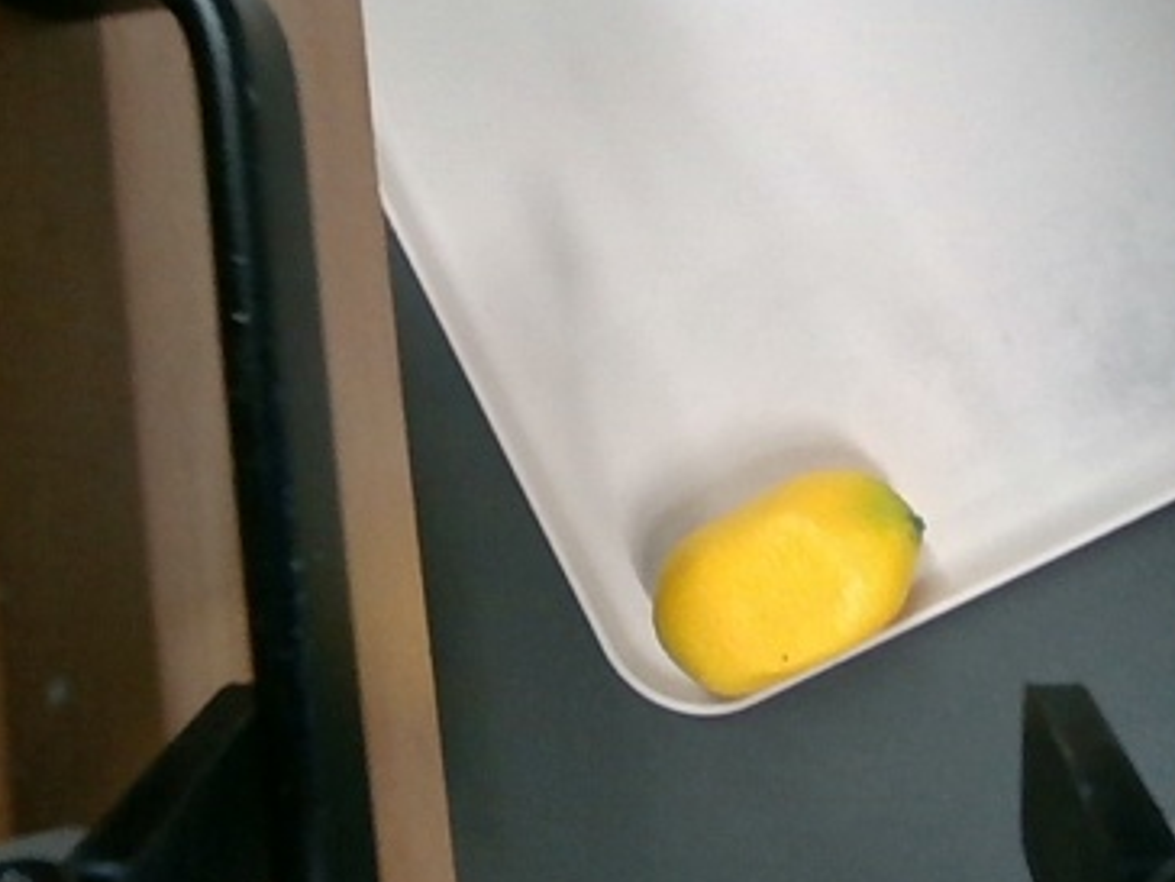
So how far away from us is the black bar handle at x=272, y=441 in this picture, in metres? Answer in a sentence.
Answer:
From where the picture was taken, the black bar handle at x=272, y=441 is about 0.134 metres away.
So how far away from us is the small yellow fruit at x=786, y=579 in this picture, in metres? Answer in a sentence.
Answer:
From where the picture was taken, the small yellow fruit at x=786, y=579 is about 0.351 metres away.
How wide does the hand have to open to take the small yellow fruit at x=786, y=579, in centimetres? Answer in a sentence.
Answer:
The small yellow fruit at x=786, y=579 measures 5.1 centimetres across.
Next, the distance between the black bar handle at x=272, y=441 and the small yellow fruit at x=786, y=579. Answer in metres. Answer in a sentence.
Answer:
The Euclidean distance from the black bar handle at x=272, y=441 to the small yellow fruit at x=786, y=579 measures 0.237 metres.
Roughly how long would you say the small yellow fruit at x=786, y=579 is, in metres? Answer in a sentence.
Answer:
At full length, the small yellow fruit at x=786, y=579 measures close to 0.081 metres.
